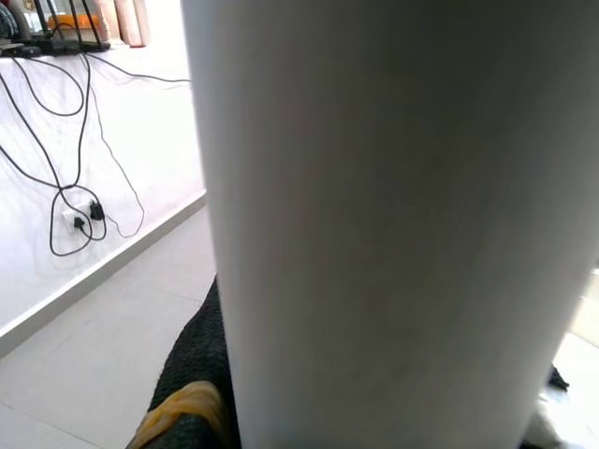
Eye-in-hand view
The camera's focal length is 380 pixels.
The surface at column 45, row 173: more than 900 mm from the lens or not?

Yes.

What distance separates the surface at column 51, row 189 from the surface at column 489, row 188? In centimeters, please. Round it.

134 cm.

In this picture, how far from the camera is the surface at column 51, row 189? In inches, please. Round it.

45 in.

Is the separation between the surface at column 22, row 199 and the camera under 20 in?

No.

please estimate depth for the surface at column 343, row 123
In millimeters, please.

44 mm.

